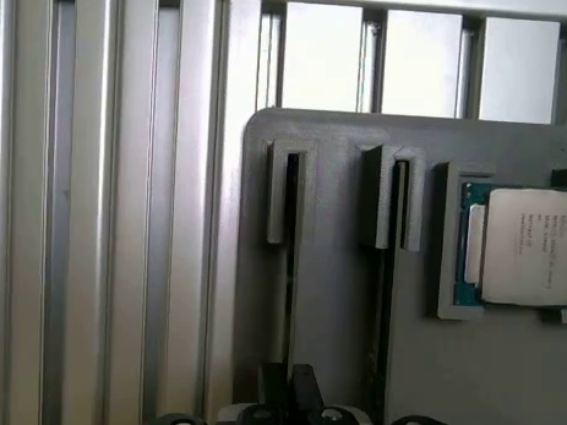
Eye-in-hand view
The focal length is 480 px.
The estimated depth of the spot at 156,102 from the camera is 0.19 m.
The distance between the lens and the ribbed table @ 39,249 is 0.18 m.
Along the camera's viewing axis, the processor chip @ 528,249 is 0.18 m out.
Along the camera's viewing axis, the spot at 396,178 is 0.16 m out.
